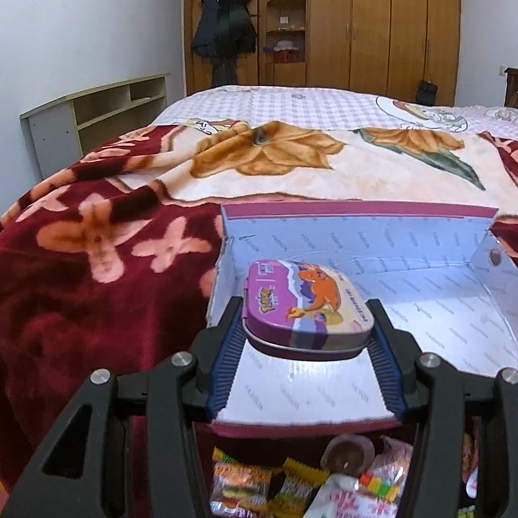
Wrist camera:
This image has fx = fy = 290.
Q: Next: the open box @ <431, 286> or the purple tin @ <308, 307>, which is closer to the camera?
A: The purple tin.
Q: How wide do my fingers need to spread to hold the purple tin @ <308, 307> in millimeters? No need to be exact.
A: 47 mm.
Q: What's the distance to the blanket @ <82, 286> from the camera position in millimeters? No need to be exact.
A: 241 mm.
